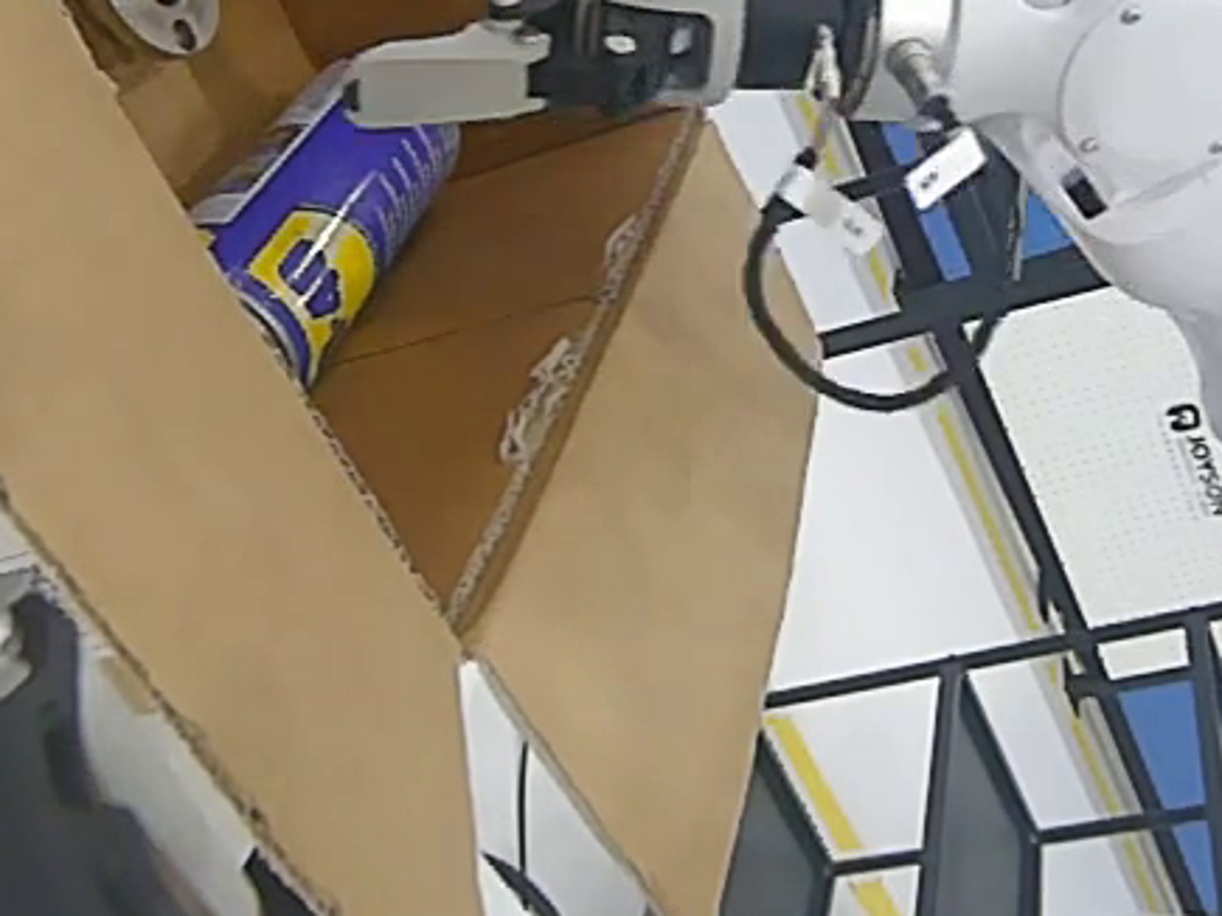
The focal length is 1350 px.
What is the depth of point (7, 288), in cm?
16.9
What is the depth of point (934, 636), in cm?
321.4
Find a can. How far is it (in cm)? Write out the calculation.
Pixel: (307, 220)
Opposite edges: (238, 160), (390, 262)
Apparent span = sqrt((390 - 238)^2 + (262 - 160)^2) = 183 px
True span ≈ 5.9 cm
Depth = focal length * true span / apparent span = 1350 * 5.9 / 183 = 43.5 cm
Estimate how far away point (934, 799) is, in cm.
166.9
